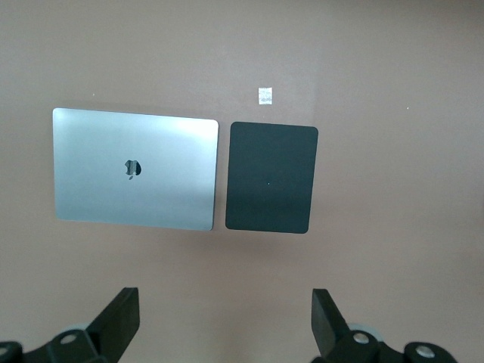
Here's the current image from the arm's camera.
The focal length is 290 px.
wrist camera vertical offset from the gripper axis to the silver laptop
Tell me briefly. Target offset 2.3 inches up.
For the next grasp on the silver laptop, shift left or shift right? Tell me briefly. I'd say left.
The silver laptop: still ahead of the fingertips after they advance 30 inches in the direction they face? no
